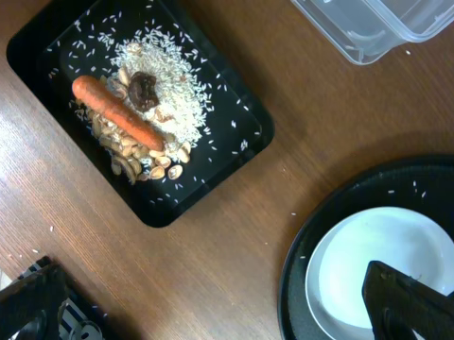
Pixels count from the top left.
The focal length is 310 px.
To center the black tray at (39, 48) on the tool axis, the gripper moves 0.213m to the left and 0.043m up.
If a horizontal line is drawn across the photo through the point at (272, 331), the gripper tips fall above it.
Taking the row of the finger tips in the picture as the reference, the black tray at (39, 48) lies above it.
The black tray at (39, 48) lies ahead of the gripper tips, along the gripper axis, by 0.320m.
